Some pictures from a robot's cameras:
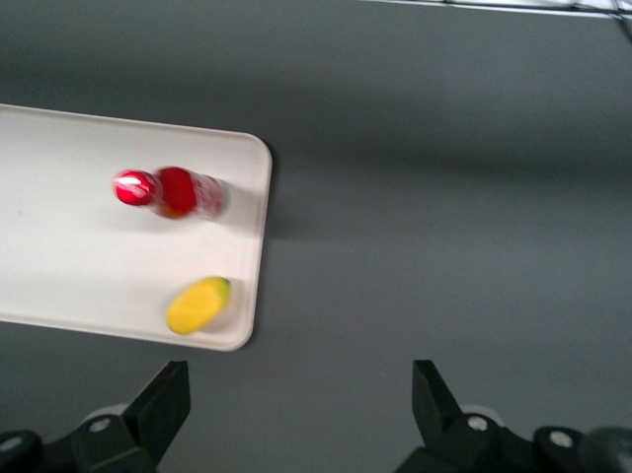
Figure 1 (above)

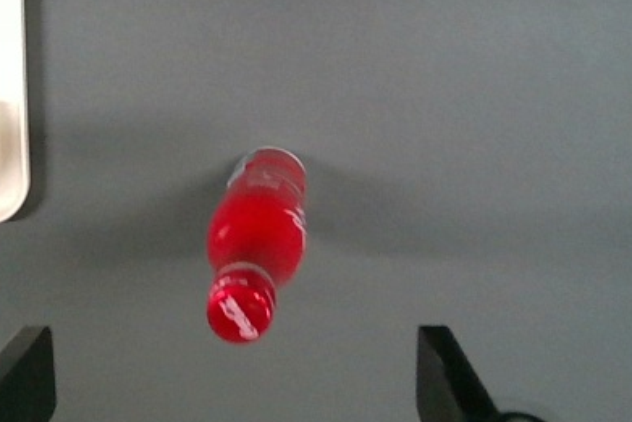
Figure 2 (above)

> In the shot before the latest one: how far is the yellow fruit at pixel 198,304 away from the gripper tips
The gap is 303 mm.
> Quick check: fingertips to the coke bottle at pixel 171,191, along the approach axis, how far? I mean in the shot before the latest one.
181 mm more.
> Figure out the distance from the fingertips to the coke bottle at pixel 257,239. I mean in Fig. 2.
Distance is 141 mm.
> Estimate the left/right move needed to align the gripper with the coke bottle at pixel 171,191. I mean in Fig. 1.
Close to 120 mm left.
